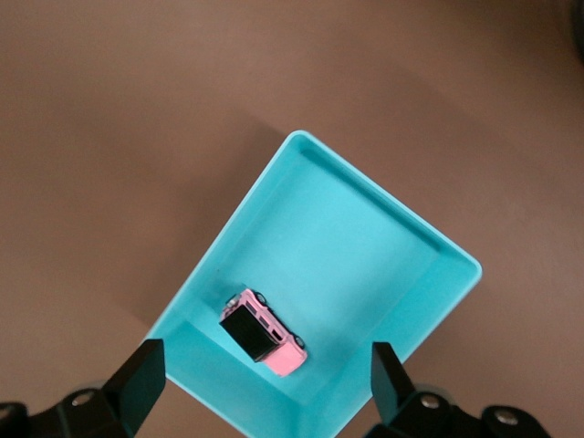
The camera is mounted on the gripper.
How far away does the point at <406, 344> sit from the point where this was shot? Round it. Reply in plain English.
The point at <406, 344> appears at a camera distance of 15 in.
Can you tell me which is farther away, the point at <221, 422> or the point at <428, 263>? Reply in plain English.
Comparing the point at <221, 422> with the point at <428, 263>, the object at greater depth is the point at <221, 422>.
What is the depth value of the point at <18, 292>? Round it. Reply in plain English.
In camera coordinates, the point at <18, 292> has a depth of 21 in.
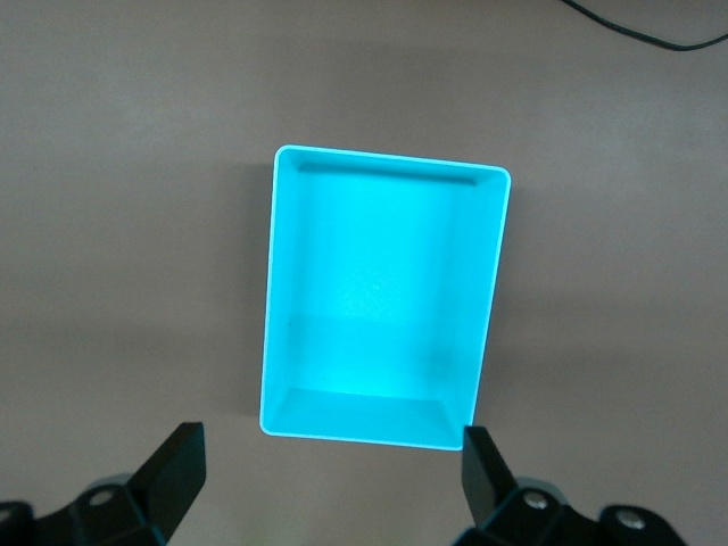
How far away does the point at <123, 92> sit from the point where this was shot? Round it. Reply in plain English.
The point at <123, 92> appears at a camera distance of 20 in.
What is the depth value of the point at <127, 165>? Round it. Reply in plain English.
In camera coordinates, the point at <127, 165> has a depth of 21 in.
